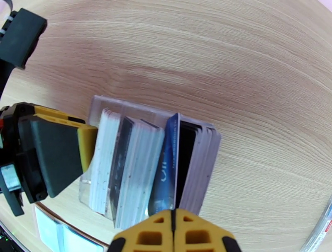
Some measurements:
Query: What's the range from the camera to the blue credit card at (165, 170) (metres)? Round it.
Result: It's roughly 0.10 metres from the lens.
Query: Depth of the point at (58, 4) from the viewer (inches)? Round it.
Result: The camera is 7 inches from the point at (58, 4).
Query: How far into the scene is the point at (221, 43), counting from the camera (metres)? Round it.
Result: About 0.17 metres from the camera.
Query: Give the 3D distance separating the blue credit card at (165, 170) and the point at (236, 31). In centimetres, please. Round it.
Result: Just about 17 centimetres.
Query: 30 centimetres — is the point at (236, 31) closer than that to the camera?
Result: yes
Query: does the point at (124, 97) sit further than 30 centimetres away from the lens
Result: no
